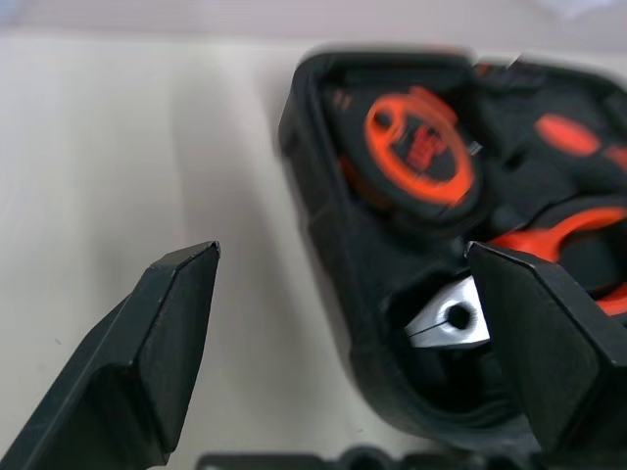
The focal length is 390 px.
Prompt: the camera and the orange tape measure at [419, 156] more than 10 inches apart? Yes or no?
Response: no

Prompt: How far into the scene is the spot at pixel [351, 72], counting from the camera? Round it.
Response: Maybe 6 inches.

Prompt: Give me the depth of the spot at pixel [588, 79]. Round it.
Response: That's 8 inches.

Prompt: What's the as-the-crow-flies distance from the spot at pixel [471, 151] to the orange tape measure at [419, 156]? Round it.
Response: The distance is about 1 inch.

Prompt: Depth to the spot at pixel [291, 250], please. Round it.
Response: I'd say 5 inches.

